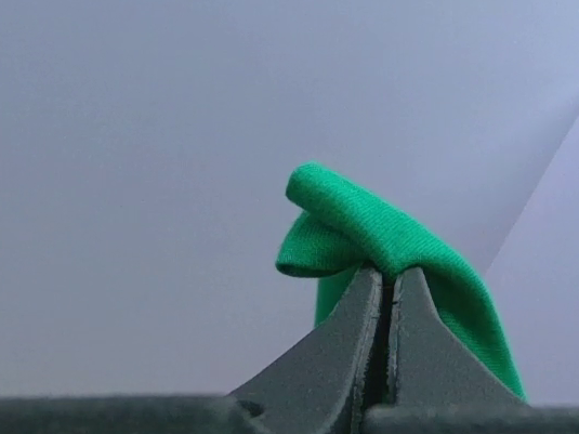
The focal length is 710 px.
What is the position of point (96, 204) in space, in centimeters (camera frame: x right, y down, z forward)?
(-20.7, -1.6, 83.1)

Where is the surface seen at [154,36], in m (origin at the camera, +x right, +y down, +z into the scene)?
(-0.140, -0.193, 0.781)

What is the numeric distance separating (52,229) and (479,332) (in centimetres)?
74.0

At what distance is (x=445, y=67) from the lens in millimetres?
960

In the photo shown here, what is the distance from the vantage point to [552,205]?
43.59 inches

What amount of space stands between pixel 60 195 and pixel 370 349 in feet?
2.478

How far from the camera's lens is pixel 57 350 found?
88.7 cm

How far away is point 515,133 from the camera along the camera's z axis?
1.072m

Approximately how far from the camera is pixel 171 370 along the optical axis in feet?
3.179

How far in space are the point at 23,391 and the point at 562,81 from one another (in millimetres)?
868

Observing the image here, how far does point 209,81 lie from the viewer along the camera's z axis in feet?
2.717

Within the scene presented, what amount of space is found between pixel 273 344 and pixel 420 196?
0.991 feet

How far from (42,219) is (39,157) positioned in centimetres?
7.0

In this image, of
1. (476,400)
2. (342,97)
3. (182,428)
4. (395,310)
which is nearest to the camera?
(182,428)

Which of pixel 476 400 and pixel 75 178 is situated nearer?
pixel 476 400

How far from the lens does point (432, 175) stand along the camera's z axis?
40.62 inches

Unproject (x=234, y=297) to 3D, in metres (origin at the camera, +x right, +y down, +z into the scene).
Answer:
(-0.068, 0.105, 0.967)

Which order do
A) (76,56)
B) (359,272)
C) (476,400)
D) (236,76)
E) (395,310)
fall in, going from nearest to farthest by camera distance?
(476,400) < (395,310) < (359,272) < (76,56) < (236,76)

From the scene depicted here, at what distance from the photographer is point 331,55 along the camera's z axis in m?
0.878

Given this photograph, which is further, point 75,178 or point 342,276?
point 75,178

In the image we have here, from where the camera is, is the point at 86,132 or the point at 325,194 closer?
the point at 325,194

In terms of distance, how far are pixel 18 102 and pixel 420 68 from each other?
19.24 inches

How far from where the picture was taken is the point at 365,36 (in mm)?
886
